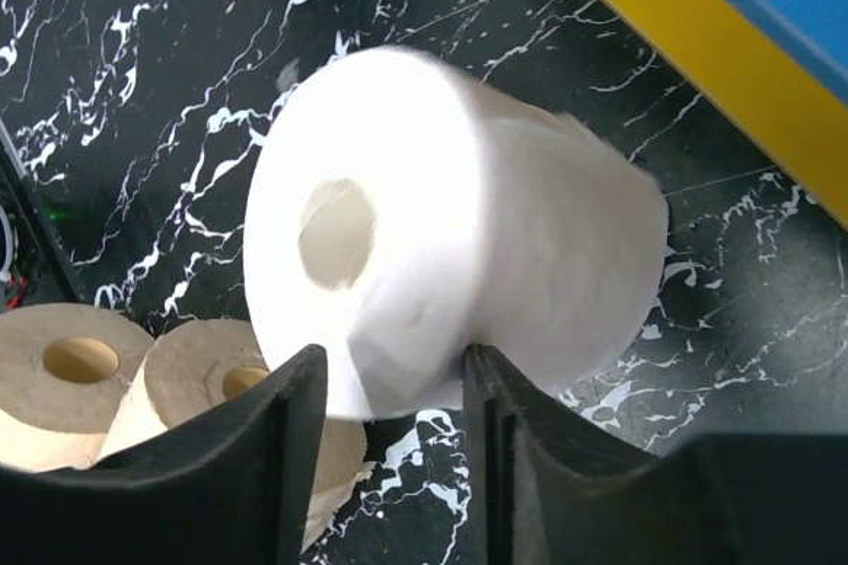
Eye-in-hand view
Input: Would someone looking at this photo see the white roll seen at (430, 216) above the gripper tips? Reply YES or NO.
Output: YES.
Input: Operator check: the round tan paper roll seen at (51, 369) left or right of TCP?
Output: I'm going with left.
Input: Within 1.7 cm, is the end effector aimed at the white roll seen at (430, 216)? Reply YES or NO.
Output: NO
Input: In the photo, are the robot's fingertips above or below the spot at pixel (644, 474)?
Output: The robot's fingertips appear above the spot at pixel (644, 474) in the photo.
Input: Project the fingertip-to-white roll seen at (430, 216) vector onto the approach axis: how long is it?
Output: 2.5 cm in the pointing direction.
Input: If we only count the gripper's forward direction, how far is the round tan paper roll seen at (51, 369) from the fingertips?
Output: Still 9.5 cm.
